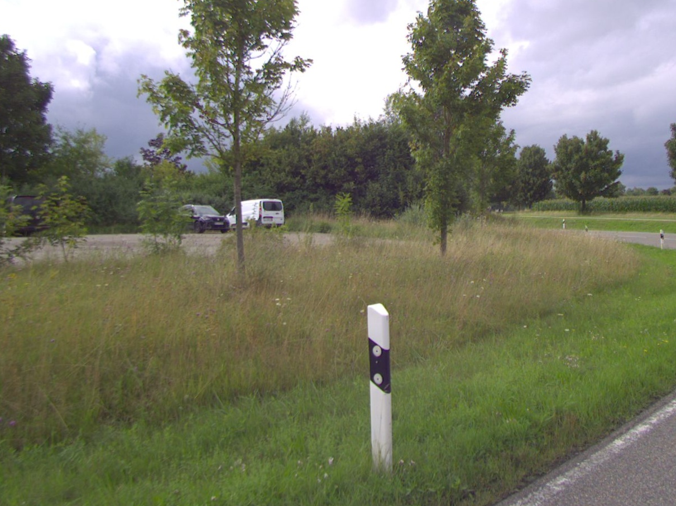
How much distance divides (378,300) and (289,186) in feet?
101

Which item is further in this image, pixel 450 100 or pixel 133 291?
pixel 450 100

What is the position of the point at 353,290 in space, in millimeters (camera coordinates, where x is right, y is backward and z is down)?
(273, -9470, 613)

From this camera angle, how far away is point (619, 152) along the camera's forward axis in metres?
65.3

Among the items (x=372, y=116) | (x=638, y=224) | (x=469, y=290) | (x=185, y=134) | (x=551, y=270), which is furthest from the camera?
(x=638, y=224)

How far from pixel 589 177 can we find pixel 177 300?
66.6 meters

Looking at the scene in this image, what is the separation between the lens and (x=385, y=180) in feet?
123

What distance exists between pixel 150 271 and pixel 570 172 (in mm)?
67549

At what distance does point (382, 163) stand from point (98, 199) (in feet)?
58.0

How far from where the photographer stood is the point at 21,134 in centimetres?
3202

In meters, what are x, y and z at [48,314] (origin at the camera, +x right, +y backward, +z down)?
(-3.77, -7.55, 0.76)

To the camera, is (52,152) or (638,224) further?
(638,224)

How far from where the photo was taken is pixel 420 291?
9.47 m

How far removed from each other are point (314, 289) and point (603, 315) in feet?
16.0

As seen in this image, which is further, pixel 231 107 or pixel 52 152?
pixel 52 152

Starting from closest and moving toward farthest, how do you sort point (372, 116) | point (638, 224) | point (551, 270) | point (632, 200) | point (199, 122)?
point (199, 122)
point (551, 270)
point (372, 116)
point (638, 224)
point (632, 200)

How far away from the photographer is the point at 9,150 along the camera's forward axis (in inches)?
1395

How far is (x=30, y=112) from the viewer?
1282 inches

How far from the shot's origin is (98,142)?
39443 mm

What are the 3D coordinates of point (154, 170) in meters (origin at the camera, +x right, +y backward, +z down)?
(-13.19, -40.70, -5.82)

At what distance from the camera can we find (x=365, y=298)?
896 centimetres

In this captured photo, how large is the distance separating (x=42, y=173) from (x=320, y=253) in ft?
99.5

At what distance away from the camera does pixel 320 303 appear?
8651 mm
